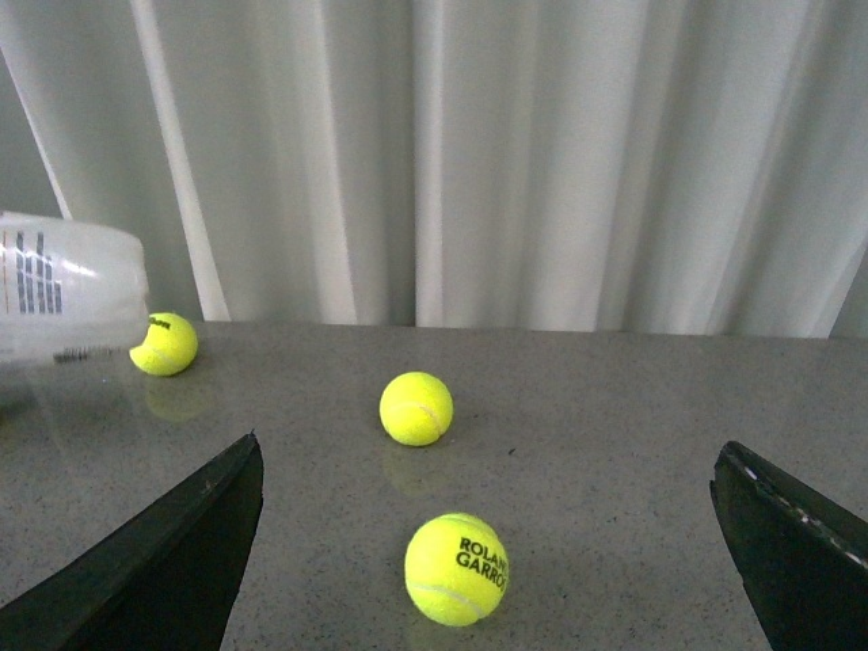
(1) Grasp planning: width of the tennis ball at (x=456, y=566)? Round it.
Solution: 7 cm
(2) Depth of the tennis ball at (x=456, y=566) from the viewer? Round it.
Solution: 32 cm
